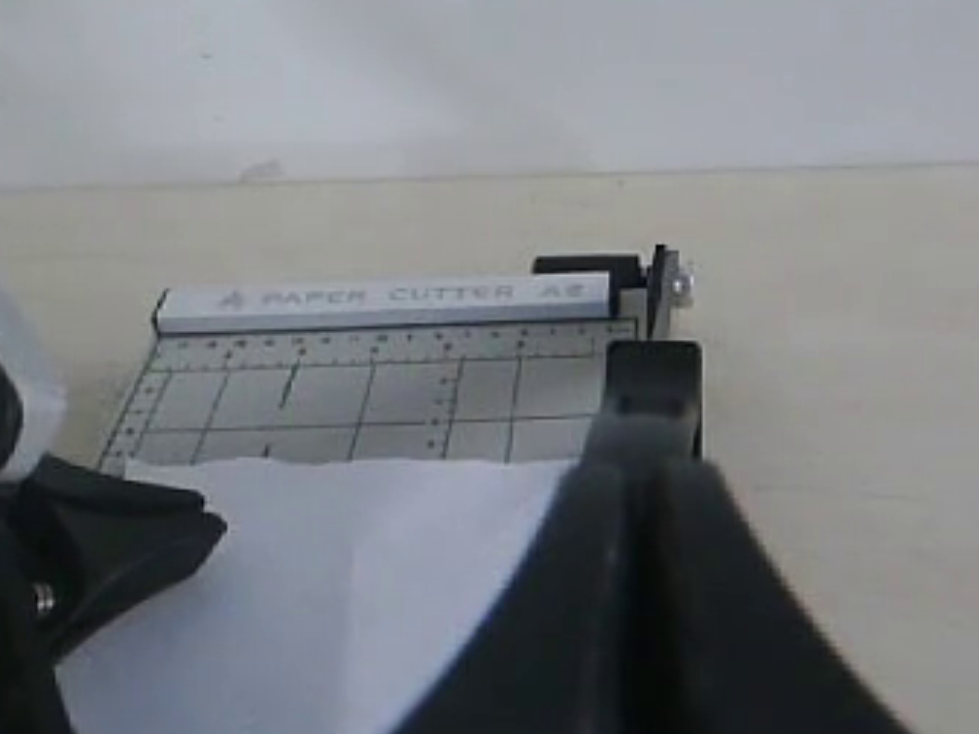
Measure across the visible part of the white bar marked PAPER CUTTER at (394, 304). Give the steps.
Real span ≈ 16.1 cm
Edge pixels: (155, 313), (609, 296)
Span in pixels = √((609 − 155)² + (313 − 296)²) = 454 px
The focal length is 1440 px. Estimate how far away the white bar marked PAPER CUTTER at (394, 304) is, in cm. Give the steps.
Depth = focal length × real span ÷ span in pixels = 1440 × 16.1 ÷ 454 = 51.1 cm
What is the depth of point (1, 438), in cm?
28.1
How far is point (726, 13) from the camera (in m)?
0.610
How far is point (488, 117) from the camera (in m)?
0.646
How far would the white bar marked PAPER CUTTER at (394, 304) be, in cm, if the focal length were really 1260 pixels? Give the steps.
Depth = focal length × real span ÷ span in pixels = 1260 × 16.1 ÷ 454 = 44.7 cm
